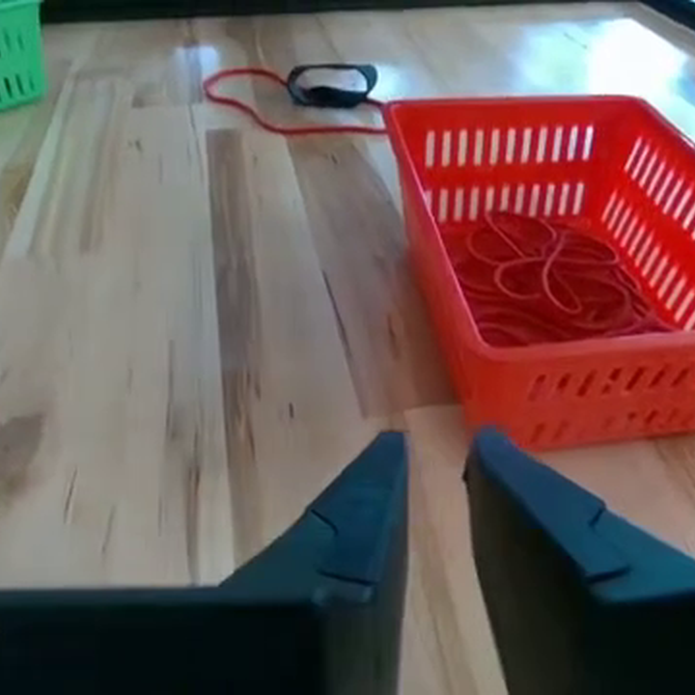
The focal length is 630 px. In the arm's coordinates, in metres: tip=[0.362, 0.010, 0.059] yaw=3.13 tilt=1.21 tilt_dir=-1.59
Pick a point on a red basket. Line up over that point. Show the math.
Red basket: pixel (628, 271)
Going straight down, the gripper lands at: (424, 635)
Gap right in the image ≈ 0.088 m
Gap up in the image ≈ 0.143 m
Image right, in the arm's axes = (cos(yaw), sin(yaw)) = (cos(3.13), sin(3.13)) = (-1.000, 0.012)
Image up, in the arm's axes = (-sin(yaw), cos(yaw)) = (-0.012, -1.000)
Move = gap right × image right + gap up × image up = 0.088 × (-1.000, 0.012) + 0.143 × (-0.012, -1.000) = (-0.090, -0.142) m
Goal = tip + move = (0.362, 0.010) + (-0.090, -0.142) = (0.272, -0.132) m
Length of the move = √((-0.090)² + (-0.142)²) = 0.168 m
Lined up to begin with (within 0.02 m)? 0.168 ≥ 0.02, so no
